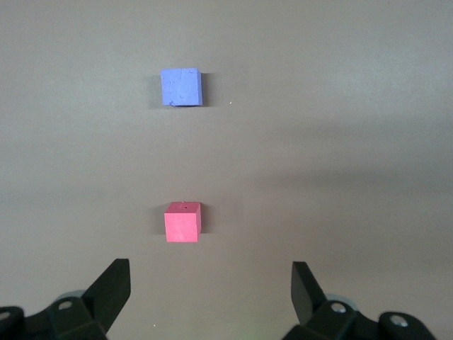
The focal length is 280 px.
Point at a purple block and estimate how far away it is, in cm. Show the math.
Pixel: (181, 83)
Edge pixels: (162, 88), (201, 86)
Span in pixels = √((201 − 162)² + (88 − 86)²) = 39 px
Actual span ≈ 6.6 cm
Depth = focal length × actual span / span in pixels = 280 × 6.6 / 39 = 47.4 cm
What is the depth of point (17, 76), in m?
0.510
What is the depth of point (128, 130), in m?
0.531
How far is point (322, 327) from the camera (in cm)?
9.2
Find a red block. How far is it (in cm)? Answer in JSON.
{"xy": [182, 215], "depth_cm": 50.8}
